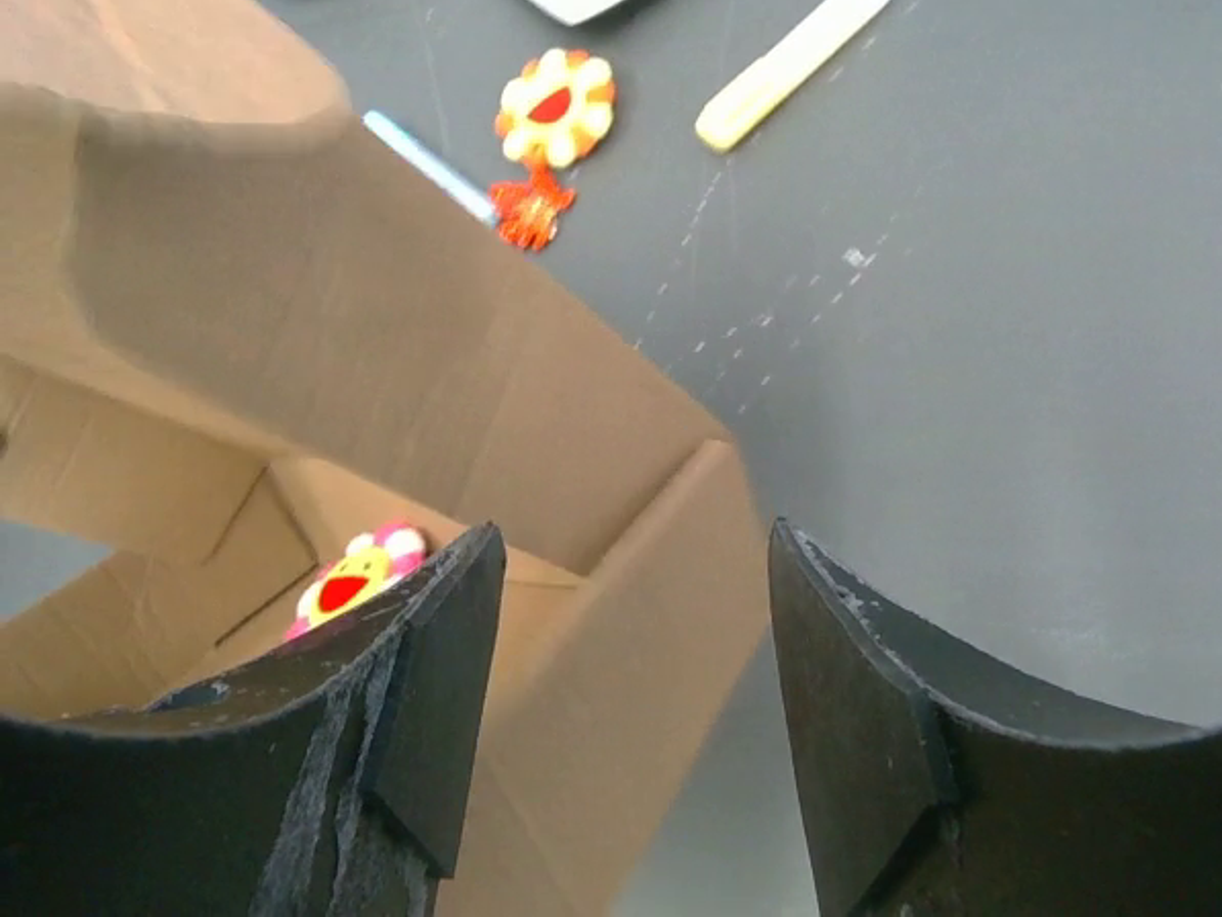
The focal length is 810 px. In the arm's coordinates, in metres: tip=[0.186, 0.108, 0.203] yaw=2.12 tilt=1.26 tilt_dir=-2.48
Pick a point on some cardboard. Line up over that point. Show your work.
Cardboard: pixel (271, 353)
Where the gripper would land: (792, 650)
Error right in the image ≈ -0.052 m
Error up in the image ≈ 0.026 m
Image right, in the arm's axes = (cos(yaw), sin(yaw)) = (cos(2.12), sin(2.12)) = (-0.522, 0.853)
Image up, in the arm's axes = (-sin(yaw), cos(yaw)) = (-0.853, -0.522)
Move = error right × image right + error up × image up = -0.052 × (-0.522, 0.853) + 0.026 × (-0.853, -0.522) = (0.005, -0.058) m
Target = tip + move = (0.186, 0.108) + (0.005, -0.058) = (0.191, 0.050) m
Distance to move = √(0.005² + (-0.058)²) = 0.058 m
Lined up to begin with (within 0.02 m)? 0.058 ≥ 0.02, so no
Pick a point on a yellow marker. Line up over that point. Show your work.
Yellow marker: pixel (844, 15)
Where the gripper would land: (792, 650)
Error right in the image ≈ 0.047 m
Error up in the image ≈ 0.302 m
Image right, in the arm's axes = (cos(yaw), sin(yaw)) = (cos(2.12), sin(2.12)) = (-0.522, 0.853)
Image up, in the arm's axes = (-sin(yaw), cos(yaw)) = (-0.853, -0.522)
Move = error right × image right + error up × image up = 0.047 × (-0.522, 0.853) + 0.302 × (-0.853, -0.522) = (-0.282, -0.118) m
Target = tip + move = (0.186, 0.108) + (-0.282, -0.118) = (-0.096, -0.010) m
Distance to move = √((-0.282)² + (-0.118)²) = 0.306 m
Lined up to begin with (within 0.02 m)? 0.306 ≥ 0.02, so no
